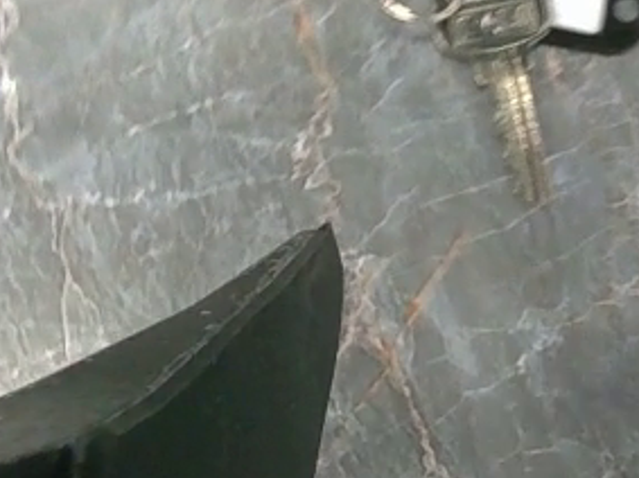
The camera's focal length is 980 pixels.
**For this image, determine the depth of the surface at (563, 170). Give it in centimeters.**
About 20 centimeters.

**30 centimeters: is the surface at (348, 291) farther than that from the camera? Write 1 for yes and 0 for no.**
0

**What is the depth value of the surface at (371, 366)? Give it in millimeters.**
I'd estimate 199 millimeters.

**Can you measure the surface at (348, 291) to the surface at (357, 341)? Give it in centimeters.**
They're about 1 centimeter apart.

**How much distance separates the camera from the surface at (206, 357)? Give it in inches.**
Close to 4 inches.

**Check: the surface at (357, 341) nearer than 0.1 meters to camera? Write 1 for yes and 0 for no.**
0

